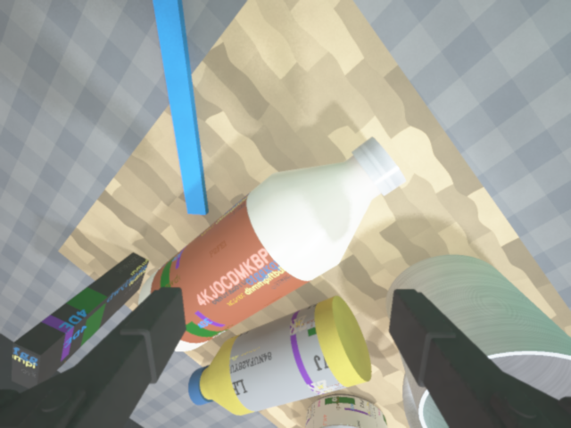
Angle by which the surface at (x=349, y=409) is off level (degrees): 90
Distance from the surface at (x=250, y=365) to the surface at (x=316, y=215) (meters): 0.138
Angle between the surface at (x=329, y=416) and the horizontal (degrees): 90
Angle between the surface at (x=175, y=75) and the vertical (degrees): 90
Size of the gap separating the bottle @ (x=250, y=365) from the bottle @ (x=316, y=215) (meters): 0.022
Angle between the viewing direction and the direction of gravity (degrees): 24
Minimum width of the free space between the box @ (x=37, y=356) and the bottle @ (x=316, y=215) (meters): 0.026
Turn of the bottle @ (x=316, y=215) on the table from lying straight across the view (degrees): 41
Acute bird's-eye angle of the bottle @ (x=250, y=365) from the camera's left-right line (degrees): 33
